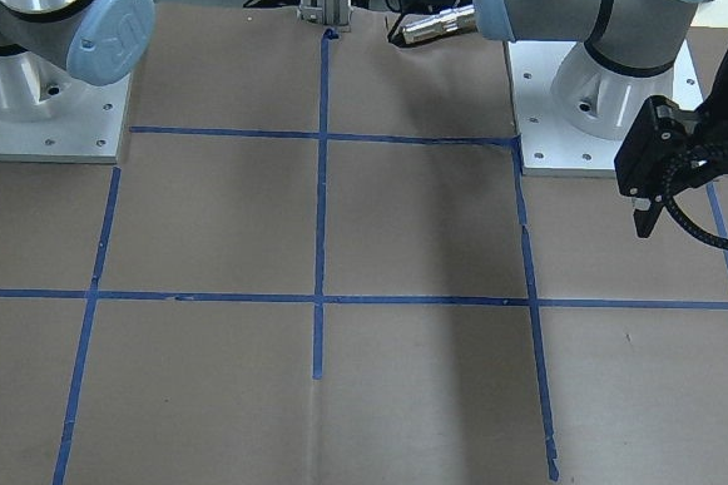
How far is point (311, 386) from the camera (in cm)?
91.5
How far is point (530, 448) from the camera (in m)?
0.896
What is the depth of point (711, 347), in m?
0.960
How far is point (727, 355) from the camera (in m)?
0.955
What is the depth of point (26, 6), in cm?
83.8
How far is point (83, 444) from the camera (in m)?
0.870
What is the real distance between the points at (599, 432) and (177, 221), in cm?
53.5
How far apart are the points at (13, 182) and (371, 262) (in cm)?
43.9
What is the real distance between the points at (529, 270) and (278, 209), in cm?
30.2
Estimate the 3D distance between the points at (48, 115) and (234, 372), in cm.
42.6
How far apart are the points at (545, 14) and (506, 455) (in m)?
0.479
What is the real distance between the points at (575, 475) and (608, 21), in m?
0.498
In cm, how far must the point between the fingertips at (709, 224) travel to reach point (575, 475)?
35.6
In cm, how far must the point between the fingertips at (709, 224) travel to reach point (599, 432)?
35.9
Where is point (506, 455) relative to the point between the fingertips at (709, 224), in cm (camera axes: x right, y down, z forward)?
-9.5, 18.4, 30.0
